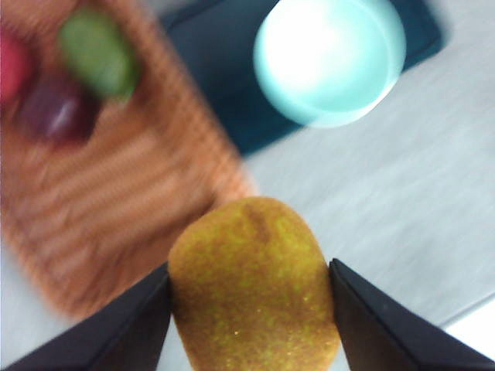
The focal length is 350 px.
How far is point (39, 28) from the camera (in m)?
0.328
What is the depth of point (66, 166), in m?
0.341
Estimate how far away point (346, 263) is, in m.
0.365
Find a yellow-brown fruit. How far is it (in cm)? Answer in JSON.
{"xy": [251, 290], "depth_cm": 10.4}
